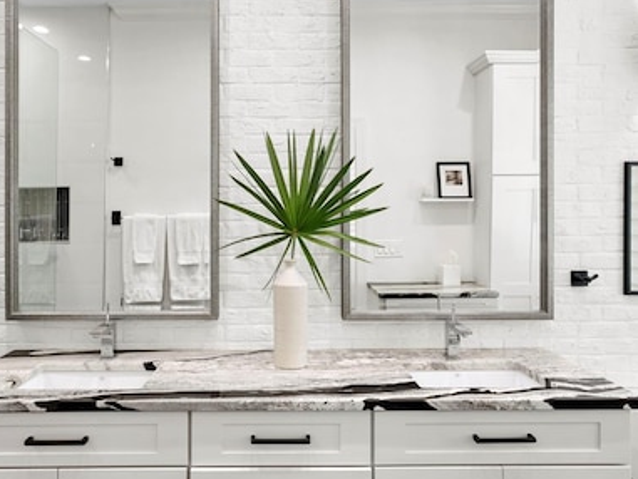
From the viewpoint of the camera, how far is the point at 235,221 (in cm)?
241

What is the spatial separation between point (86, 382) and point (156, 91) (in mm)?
1026

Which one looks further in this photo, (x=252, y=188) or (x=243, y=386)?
(x=252, y=188)

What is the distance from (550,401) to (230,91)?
1455mm

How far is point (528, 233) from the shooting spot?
243 centimetres

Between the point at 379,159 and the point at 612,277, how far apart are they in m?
0.96

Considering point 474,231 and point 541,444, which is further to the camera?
point 474,231

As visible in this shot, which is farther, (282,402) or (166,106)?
(166,106)

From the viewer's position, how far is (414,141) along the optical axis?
7.85ft

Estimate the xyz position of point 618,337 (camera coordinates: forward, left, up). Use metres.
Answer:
(2.50, -1.09, -0.36)

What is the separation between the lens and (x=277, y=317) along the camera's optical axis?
7.08 feet

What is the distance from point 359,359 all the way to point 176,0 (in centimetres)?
141

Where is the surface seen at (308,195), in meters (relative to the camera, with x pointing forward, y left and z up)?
(2.16, 0.03, 0.14)

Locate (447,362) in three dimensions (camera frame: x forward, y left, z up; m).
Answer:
(2.28, -0.43, -0.41)

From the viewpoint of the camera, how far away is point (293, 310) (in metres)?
2.13

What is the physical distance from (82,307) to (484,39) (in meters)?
1.72

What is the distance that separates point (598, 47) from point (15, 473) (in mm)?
2354

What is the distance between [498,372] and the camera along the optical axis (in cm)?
229

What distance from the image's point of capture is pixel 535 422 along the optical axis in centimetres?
192

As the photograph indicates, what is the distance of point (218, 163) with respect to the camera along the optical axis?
2.37m

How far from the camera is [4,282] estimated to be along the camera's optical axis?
7.85 feet
